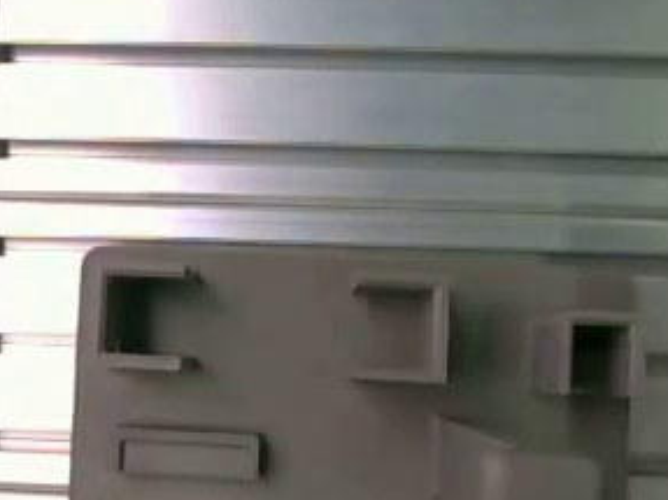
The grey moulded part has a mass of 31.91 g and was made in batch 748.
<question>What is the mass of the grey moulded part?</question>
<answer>Its mass is 31.91 g.</answer>
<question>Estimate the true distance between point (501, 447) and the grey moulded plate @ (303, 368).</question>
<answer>141 millimetres.</answer>
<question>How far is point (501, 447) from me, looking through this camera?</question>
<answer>230 millimetres.</answer>
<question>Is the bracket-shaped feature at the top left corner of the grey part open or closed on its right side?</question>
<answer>It is open on its right side.</answer>
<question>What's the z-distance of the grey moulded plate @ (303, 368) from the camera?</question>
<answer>360 millimetres.</answer>
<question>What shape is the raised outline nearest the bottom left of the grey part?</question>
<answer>It is a rectangle.</answer>
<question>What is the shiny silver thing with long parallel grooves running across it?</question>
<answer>It is a grooved metal surface, like a slotted aluminium worktop.</answer>
